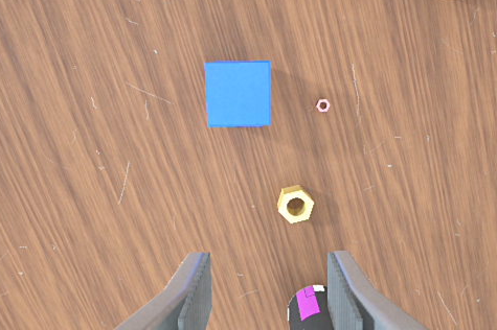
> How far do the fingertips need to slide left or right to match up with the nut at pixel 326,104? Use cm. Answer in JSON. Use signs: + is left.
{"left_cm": -4.8}
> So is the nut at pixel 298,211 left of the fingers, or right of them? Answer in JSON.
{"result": "right"}
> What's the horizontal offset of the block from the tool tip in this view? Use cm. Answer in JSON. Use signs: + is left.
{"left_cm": 2.0}
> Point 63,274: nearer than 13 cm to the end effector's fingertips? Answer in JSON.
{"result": false}
